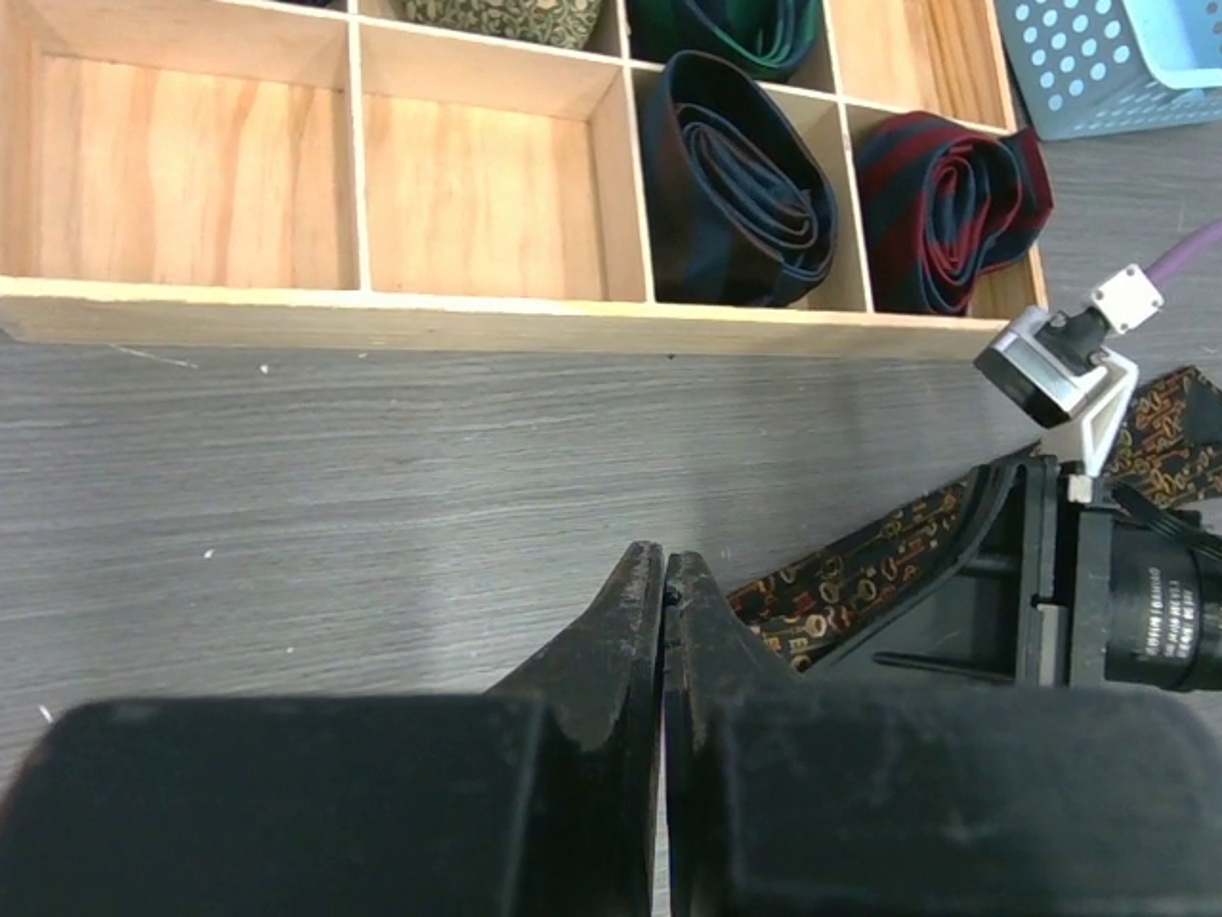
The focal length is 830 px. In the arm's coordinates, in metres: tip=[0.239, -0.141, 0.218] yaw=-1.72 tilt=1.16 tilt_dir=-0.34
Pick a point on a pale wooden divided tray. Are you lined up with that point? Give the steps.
Pale wooden divided tray: pixel (277, 176)
Going straight down, the gripper lands at: (465, 622)
Error right in the image: about -0.086 m
Error up in the image: about 0.170 m
Image right, in the arm's axes = (cos(yaw), sin(yaw)) = (cos(-1.72), sin(-1.72)) = (-0.149, -0.989)
Image up, in the arm's axes = (-sin(yaw), cos(yaw)) = (0.989, -0.149)
Move = error right * image right + error up * image up = -0.086 * (-0.149, -0.989) + 0.170 * (0.989, -0.149) = (0.181, 0.060) m
New position = tip + move = (0.239, -0.141) + (0.181, 0.060) = (0.420, -0.081) m
Distance to move = sqrt(0.181^2 + 0.060^2) = 0.191 m
Lined up (within 0.02 m)? 0.191 >= 0.02, so no
